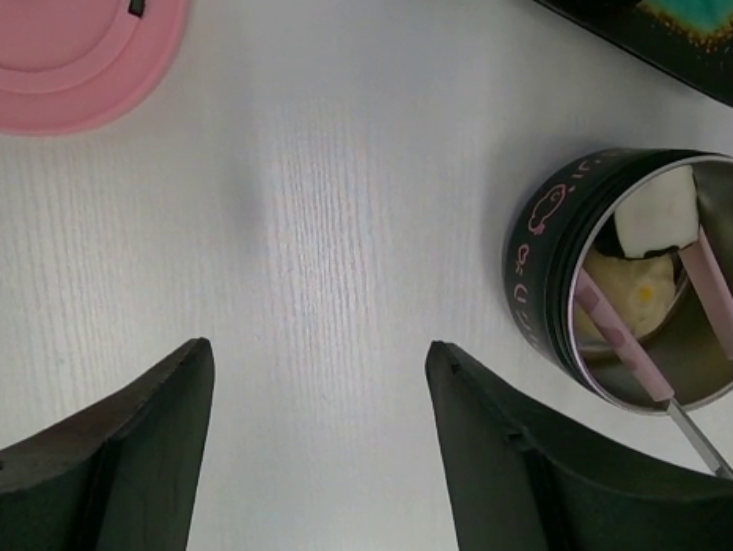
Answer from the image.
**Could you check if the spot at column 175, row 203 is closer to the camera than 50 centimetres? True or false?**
true

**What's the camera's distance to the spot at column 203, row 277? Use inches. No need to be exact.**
The camera is 11 inches from the spot at column 203, row 277.

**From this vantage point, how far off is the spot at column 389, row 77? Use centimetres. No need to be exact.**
Around 28 centimetres.

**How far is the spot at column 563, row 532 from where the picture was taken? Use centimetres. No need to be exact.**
I'd say 7 centimetres.

